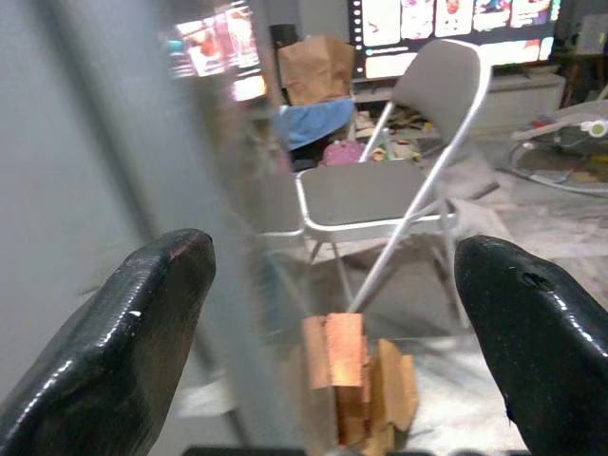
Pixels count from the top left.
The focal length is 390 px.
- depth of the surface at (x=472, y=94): 0.75 m.
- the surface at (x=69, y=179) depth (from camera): 0.18 m.
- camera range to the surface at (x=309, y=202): 0.97 m.
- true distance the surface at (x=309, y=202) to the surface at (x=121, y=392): 0.91 m.
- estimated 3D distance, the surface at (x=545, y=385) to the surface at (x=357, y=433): 0.88 m.
